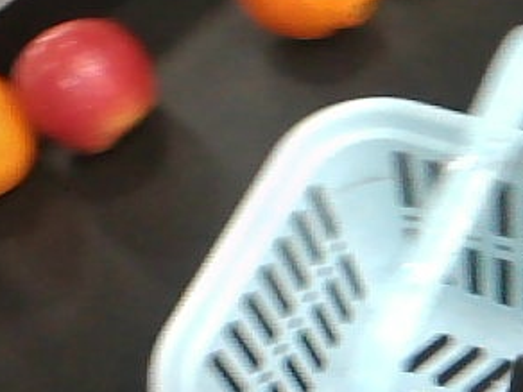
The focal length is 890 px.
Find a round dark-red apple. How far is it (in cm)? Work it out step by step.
Position in the image: (83, 77)
Edges: (34, 125), (136, 38)
Size in pixels = sqrt((136 - 34)^2 + (125 - 38)^2) = 134 px
True size ≈ 9.4 cm
Depth = focal length * true size / size in pixels = 890 * 9.4 / 134 = 62.4 cm
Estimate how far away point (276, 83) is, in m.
0.65
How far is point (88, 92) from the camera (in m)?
0.59
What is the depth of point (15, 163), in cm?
62.4
